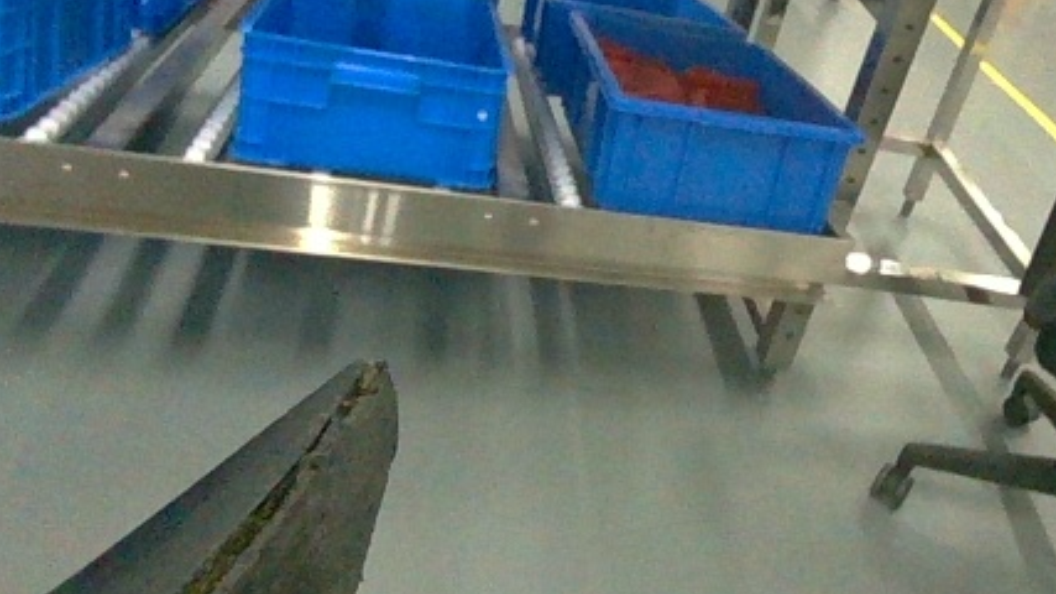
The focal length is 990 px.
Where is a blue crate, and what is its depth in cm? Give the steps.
Location: (369, 75)
Edges: (243, 61), (505, 93)
Size in the image = √((505 − 243)² + (93 − 61)²) = 264 px
Real size ≈ 31.4 cm
Depth = focal length × real size / size in the image = 990 × 31.4 / 264 = 117.8 cm
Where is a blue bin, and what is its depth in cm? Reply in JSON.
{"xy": [661, 159], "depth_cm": 131.7}
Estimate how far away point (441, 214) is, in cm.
125.3
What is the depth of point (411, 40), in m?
1.555
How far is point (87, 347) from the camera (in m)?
1.350
